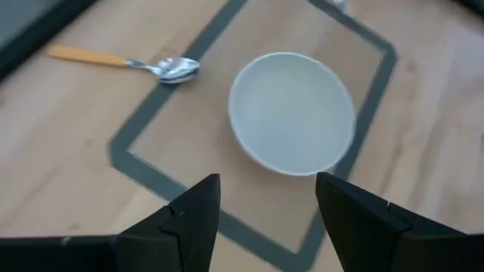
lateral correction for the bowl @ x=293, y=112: right
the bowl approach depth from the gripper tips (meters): 0.237
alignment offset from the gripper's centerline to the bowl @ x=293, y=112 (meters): 0.058 right, 0.028 down
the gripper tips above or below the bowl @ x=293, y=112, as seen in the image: below
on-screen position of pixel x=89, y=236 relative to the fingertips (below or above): below
